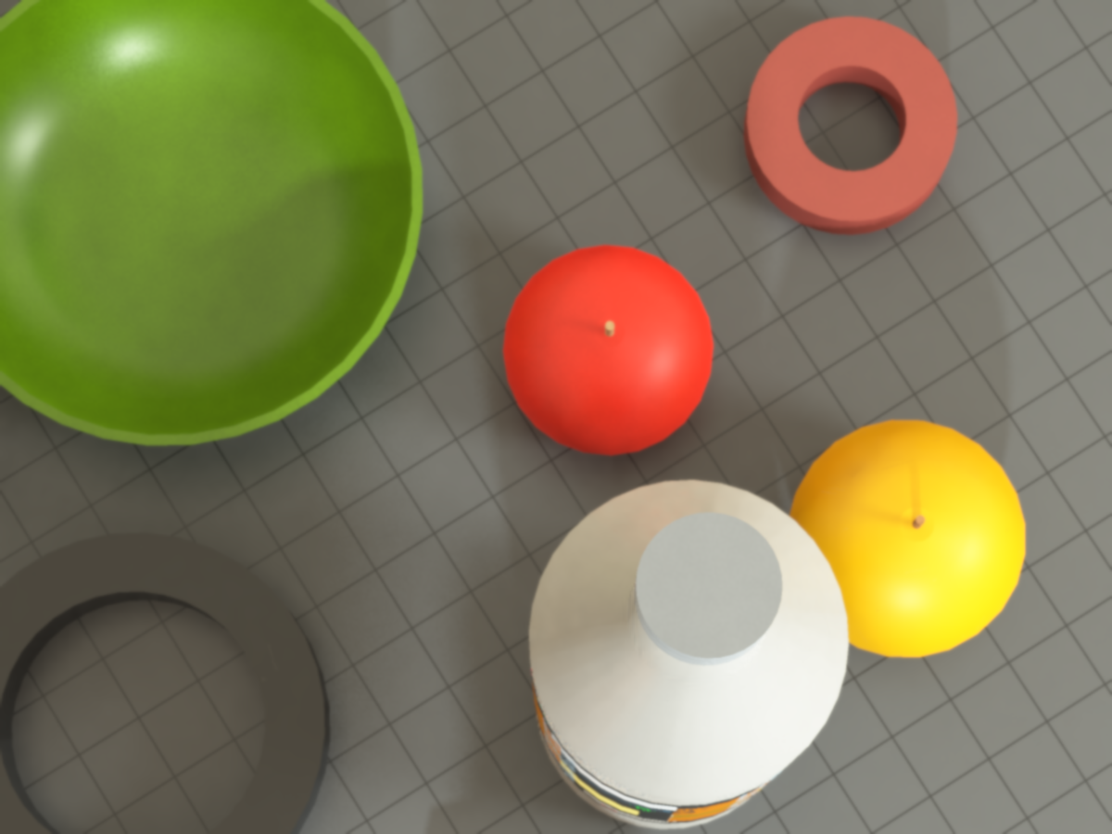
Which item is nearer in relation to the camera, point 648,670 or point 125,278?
point 648,670

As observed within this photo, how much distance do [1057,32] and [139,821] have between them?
1.182 ft

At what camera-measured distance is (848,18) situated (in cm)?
100.1

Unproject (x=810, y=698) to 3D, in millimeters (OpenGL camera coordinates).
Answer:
(59, -65, -787)

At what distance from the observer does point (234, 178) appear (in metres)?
1.009

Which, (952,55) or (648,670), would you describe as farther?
(952,55)

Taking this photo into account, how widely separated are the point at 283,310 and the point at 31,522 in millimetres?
97

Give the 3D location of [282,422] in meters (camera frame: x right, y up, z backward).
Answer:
(-0.081, -0.002, -1.001)

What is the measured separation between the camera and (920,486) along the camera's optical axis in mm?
936

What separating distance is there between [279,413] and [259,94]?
0.108 m

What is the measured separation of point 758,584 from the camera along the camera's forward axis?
69.1cm

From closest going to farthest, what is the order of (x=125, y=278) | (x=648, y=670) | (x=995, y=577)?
(x=648, y=670), (x=995, y=577), (x=125, y=278)

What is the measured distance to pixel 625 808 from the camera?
0.903 m

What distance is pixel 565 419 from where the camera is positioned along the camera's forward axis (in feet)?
3.140

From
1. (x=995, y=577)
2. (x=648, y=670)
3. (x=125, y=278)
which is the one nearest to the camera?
(x=648, y=670)

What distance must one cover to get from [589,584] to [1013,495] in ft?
0.700

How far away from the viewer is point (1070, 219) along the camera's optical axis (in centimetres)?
101.0

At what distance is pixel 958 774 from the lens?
3.229 feet

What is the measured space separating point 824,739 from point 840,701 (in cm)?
1.2

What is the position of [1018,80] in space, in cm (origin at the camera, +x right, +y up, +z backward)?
(13.9, 10.1, -101.7)

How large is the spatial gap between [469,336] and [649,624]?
326mm

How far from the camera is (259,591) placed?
96.9cm
